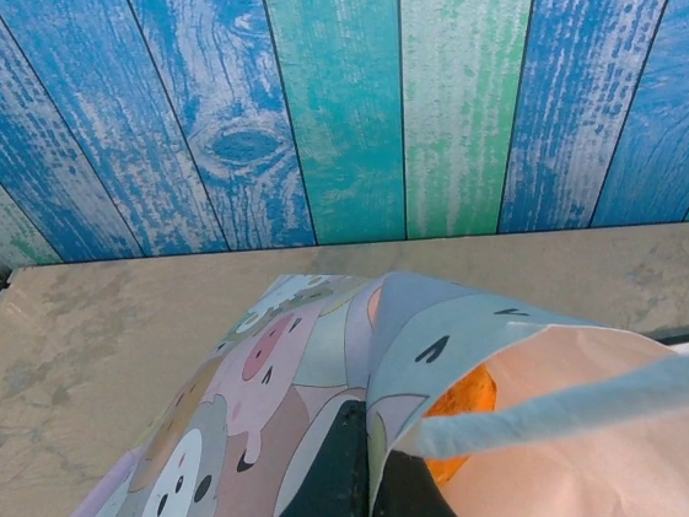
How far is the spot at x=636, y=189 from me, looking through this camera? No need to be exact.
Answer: about 45 cm
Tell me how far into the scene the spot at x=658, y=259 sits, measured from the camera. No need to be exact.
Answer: about 43 cm
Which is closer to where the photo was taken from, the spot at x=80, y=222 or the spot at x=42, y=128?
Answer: the spot at x=42, y=128
